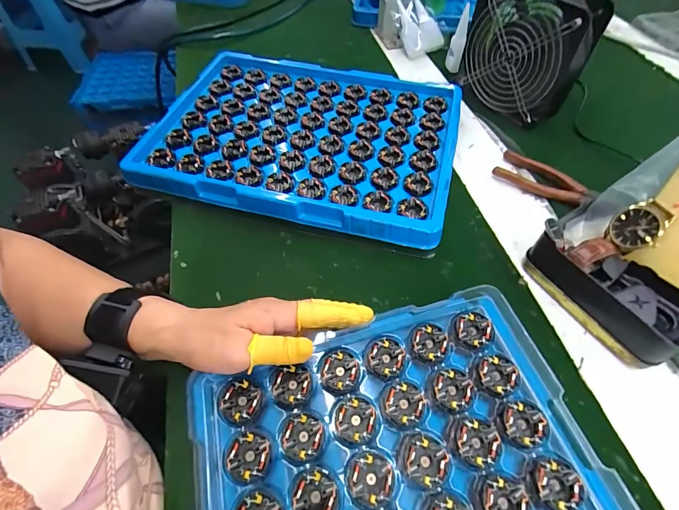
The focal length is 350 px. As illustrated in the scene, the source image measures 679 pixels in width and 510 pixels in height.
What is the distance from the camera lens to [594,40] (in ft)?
1.376

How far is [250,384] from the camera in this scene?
0.893ft

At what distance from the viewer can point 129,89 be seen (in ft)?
3.179

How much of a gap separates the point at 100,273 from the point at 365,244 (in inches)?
9.83

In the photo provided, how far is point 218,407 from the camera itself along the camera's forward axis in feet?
0.870

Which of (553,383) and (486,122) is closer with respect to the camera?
(553,383)

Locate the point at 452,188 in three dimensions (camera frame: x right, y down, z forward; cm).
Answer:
(14.0, -8.2, 42.9)

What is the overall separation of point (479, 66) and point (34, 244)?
568 millimetres

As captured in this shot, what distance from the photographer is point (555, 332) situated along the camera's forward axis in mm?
328

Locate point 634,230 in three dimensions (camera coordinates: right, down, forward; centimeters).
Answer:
(26.1, -2.2, 30.5)

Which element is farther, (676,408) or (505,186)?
(505,186)

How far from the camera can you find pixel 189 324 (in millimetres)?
258

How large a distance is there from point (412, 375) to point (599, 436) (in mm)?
156

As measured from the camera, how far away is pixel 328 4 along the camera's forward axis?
0.778 metres

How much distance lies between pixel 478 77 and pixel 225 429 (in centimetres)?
54.5

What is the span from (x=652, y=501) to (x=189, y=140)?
56.3 centimetres

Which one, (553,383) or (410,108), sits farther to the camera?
(410,108)

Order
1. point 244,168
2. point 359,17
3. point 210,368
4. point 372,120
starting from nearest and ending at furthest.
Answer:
1. point 210,368
2. point 244,168
3. point 372,120
4. point 359,17

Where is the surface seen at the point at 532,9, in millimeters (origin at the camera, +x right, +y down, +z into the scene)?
(255, -325, 459)

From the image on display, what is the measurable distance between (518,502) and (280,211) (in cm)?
31.4

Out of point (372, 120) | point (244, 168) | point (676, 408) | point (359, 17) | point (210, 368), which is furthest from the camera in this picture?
point (359, 17)

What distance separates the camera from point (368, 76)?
50.2 centimetres

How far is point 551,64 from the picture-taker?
42.9cm
